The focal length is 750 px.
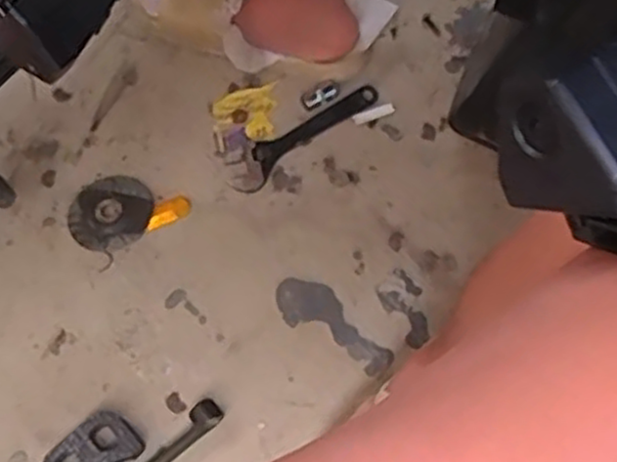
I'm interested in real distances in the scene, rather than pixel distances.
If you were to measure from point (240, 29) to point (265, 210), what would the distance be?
0.204m

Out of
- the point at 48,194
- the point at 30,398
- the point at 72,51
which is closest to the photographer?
the point at 72,51

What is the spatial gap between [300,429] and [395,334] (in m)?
0.134

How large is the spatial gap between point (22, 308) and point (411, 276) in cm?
40.2

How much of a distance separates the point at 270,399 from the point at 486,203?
1.042 feet

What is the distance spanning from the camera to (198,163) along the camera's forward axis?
2.774 ft

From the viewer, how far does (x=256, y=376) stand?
745mm

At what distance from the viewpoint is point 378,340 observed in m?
0.761

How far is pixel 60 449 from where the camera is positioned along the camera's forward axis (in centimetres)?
69.5

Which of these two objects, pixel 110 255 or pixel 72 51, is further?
pixel 110 255

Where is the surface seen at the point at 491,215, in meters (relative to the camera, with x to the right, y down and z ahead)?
(0.201, -0.017, 0.819)

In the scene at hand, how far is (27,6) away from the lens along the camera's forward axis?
302mm

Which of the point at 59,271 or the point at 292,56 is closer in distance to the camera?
the point at 59,271

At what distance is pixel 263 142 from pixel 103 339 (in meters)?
0.270

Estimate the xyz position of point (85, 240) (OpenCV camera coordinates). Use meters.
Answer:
(-0.235, 0.010, 0.800)

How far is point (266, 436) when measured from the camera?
0.726 metres

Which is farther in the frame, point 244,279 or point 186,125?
point 186,125

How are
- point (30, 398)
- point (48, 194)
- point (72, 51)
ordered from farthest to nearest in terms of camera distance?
point (48, 194), point (30, 398), point (72, 51)

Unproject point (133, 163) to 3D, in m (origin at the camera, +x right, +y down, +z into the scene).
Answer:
(-0.195, -0.075, 0.846)

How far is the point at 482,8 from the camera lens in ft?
3.031

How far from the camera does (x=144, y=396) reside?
739 mm

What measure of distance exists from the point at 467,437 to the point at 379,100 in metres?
0.769

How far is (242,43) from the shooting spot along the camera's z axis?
2.766ft
